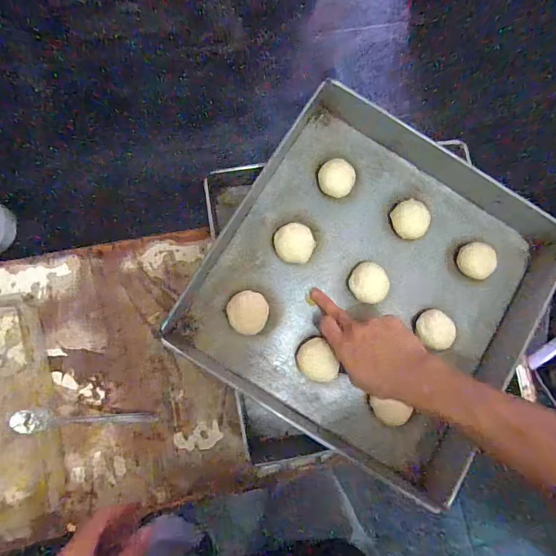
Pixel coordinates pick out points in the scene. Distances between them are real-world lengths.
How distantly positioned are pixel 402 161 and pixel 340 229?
0.481ft

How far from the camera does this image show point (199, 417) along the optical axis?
57.7cm

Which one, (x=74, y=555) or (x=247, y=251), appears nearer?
(x=74, y=555)

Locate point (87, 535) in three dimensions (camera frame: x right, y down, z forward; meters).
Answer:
(-0.199, 0.269, 0.406)

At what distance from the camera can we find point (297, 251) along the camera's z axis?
0.532m

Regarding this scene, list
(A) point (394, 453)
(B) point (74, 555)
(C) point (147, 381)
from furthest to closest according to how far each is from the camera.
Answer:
1. (C) point (147, 381)
2. (A) point (394, 453)
3. (B) point (74, 555)

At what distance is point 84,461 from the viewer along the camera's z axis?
552 millimetres

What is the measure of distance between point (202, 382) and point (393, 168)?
438 mm

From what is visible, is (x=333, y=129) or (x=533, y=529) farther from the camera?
(x=333, y=129)

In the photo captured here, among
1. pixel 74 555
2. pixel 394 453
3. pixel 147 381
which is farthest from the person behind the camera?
pixel 147 381

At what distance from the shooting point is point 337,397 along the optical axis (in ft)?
1.765

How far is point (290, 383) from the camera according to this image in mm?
532

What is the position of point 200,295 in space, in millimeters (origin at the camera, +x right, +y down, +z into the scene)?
(-108, 24, 530)

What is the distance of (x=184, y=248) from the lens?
1.951ft

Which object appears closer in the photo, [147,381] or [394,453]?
[394,453]

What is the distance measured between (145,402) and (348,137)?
0.502 m

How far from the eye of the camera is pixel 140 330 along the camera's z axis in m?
0.579

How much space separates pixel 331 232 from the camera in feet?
1.853

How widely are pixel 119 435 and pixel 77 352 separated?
0.446 feet

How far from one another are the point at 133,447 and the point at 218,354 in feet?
0.642

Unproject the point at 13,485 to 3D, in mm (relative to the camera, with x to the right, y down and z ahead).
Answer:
(-374, 293, 546)

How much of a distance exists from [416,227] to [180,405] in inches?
17.20

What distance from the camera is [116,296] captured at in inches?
22.67
